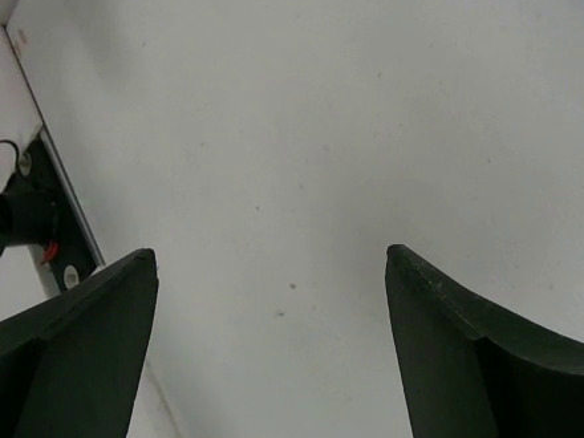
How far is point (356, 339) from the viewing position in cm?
38.3

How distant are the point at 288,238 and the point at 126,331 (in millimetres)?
295

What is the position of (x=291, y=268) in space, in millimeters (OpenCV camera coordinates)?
(-1, 39, 415)

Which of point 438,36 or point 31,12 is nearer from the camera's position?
point 438,36

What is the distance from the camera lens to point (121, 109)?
0.537 meters

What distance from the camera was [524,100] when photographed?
0.301 metres

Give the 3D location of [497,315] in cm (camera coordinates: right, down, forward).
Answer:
(3.6, 1.7, 9.4)

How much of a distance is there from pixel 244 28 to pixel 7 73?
1.413ft

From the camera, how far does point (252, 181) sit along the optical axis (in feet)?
1.423

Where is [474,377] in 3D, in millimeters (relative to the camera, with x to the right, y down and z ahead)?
(27, 24, 80)

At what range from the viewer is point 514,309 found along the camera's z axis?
0.315m

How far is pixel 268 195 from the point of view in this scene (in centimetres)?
42.5

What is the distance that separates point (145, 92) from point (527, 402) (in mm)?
504

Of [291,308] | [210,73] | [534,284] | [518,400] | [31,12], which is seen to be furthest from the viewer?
[31,12]

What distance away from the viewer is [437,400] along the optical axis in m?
0.101

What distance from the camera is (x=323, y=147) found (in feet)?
1.277

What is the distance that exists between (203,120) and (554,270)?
0.305 metres

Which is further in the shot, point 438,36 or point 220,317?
point 220,317

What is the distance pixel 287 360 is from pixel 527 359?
1.204ft

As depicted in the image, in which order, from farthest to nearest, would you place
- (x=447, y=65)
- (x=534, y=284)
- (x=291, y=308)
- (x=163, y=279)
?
1. (x=163, y=279)
2. (x=291, y=308)
3. (x=447, y=65)
4. (x=534, y=284)

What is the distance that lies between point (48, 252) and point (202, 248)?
0.829ft

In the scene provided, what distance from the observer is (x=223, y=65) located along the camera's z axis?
1.460 feet

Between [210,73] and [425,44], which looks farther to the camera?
[210,73]
